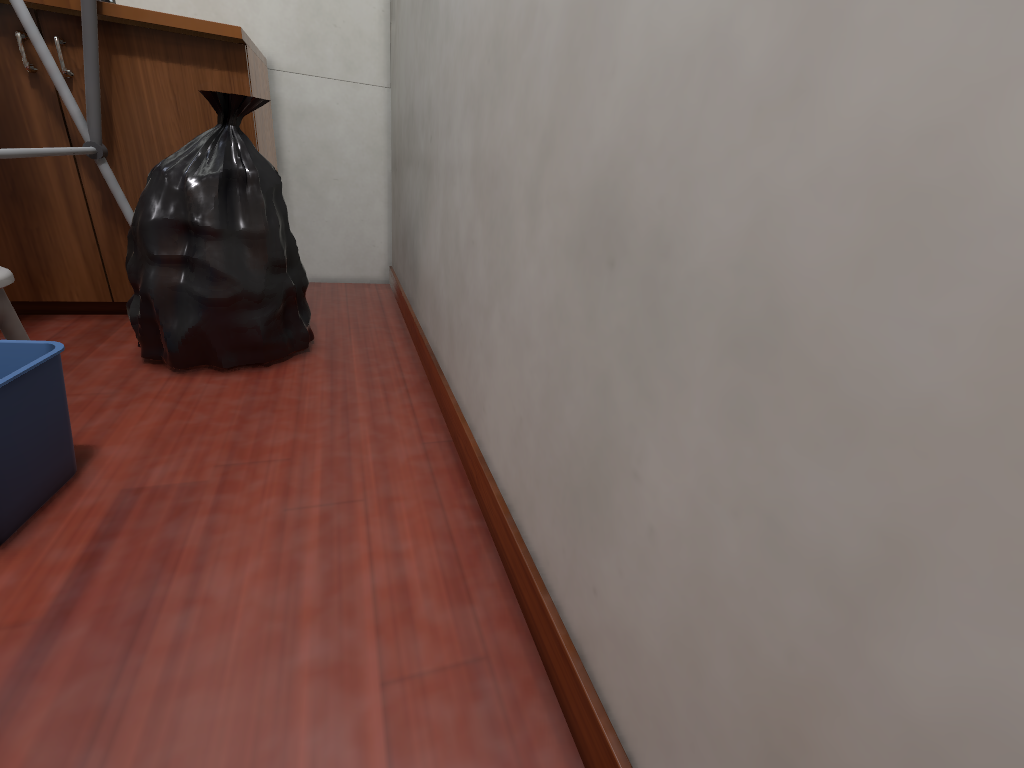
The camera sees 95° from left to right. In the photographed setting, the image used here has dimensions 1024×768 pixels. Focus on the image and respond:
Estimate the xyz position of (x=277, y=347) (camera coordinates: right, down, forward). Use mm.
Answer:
(-617, -96, 1228)

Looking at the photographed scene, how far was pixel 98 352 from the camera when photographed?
46.92 inches

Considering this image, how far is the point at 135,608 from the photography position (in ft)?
1.899

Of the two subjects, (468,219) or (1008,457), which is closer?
(1008,457)

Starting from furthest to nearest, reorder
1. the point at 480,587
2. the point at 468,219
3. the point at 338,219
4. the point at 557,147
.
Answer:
1. the point at 338,219
2. the point at 468,219
3. the point at 480,587
4. the point at 557,147

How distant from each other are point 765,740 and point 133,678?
2.019 feet

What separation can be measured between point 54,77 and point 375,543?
4.295ft

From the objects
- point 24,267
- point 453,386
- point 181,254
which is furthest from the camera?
point 24,267

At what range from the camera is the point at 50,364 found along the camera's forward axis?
69.5cm

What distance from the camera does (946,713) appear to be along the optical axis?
0.615ft

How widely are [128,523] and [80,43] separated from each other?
1.206m

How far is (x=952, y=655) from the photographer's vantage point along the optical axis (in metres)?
0.184

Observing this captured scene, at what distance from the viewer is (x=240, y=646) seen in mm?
550

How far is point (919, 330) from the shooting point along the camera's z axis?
0.189 metres

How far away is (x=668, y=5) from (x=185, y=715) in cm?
76.1

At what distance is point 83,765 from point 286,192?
1.823m

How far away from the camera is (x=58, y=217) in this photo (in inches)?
49.22

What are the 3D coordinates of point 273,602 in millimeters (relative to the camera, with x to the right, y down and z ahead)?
(-310, 284, 606)

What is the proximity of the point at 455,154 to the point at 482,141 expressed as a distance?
0.186 m

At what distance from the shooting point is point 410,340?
58.76 inches

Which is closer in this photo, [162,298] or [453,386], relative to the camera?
[453,386]

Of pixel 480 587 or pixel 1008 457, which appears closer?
pixel 1008 457

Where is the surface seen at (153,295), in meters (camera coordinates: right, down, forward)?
(-0.824, -0.203, 1.073)
